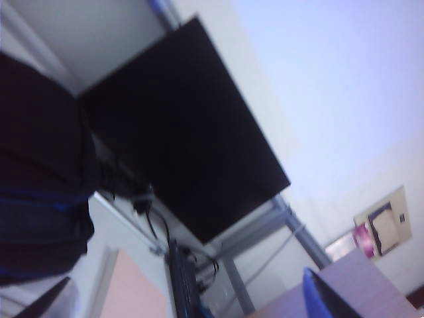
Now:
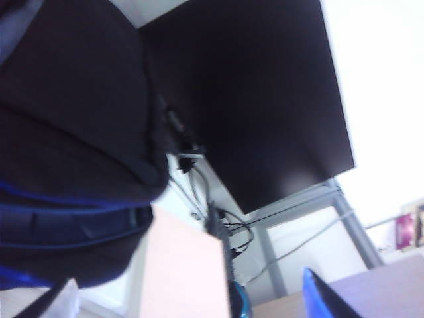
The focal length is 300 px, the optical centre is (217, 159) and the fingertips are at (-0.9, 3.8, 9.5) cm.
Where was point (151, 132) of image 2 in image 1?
[82, 159]
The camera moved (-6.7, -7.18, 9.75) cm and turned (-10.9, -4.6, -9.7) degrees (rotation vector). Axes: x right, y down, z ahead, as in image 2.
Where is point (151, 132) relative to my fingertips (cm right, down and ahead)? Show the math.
Same point in image 1: (82, 159)
Lens distortion: small
Corrected for the turn = (82, 159) rotated by (10.9, 4.6, 9.7) degrees = (114, 82)
Parallax in y = 82 - 132 = -50 px
Pixels from centre = 82 - 159 = -77 px
Depth = (focal length * move down - pixels from centre * move ahead) / parallax = (300 * (-7.18) - (-77) * 9.75) / (-50) = (-2154 - (-750.75)) / (-50) = -1403.25 / (-50) = 28.1 cm
Right of the camera = (x - centre x) * depth / focal length = (151 - 217) * 28.1 / 300 = -6.2 cm
Down from the camera = (y - centre y) * depth / focal length = (132 - 159) * 28.1 / 300 = -2.5 cm
Offset = (right, down, depth) - fingertips = (-6.2, -2.5, 28.1) - (-0.9, 3.8, 9.5) = (-5.3, -6.3, 18.6) cm
If I closed now, would that point be between the fingertips? no
